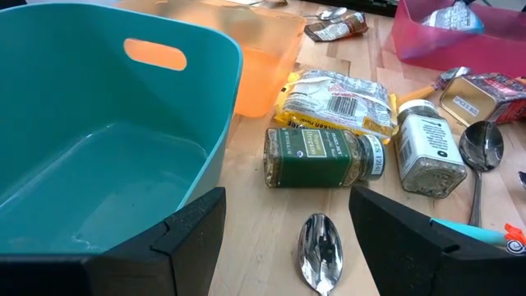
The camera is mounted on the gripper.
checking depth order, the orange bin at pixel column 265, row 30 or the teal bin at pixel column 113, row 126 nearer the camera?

teal bin

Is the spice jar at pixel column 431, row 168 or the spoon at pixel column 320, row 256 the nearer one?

spoon

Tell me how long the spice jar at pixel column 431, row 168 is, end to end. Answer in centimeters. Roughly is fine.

11

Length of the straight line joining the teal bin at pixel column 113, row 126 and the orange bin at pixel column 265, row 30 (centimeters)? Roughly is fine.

27

